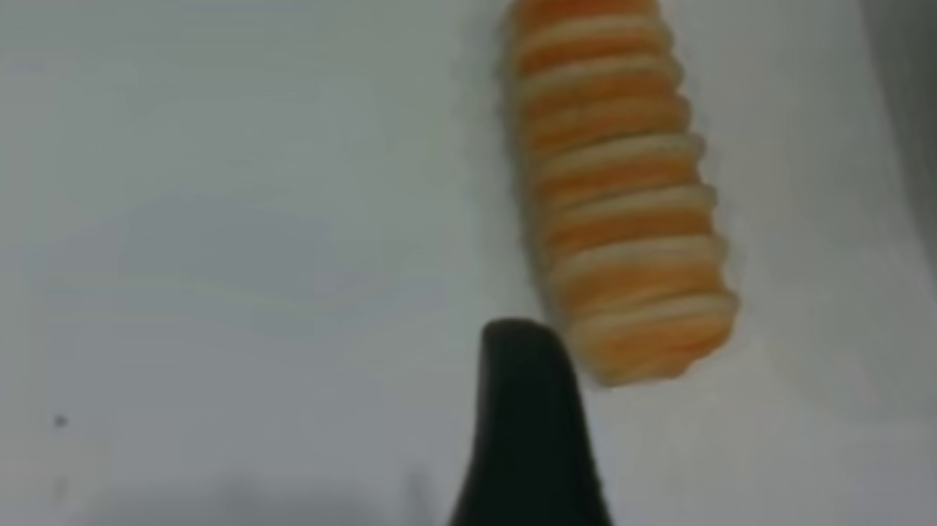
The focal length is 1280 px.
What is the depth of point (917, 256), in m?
0.47
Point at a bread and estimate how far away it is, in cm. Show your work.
Pixel: (611, 156)
Edges: (528, 196), (698, 160)
Size in pixels = sqrt((698 - 528)^2 + (196 - 160)^2) = 174 px
True size: about 6.0 cm
Depth = focal length * true size / size in pixels = 1280 * 6.0 / 174 = 44.1 cm
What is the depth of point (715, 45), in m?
0.51
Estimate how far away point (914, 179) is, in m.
0.49
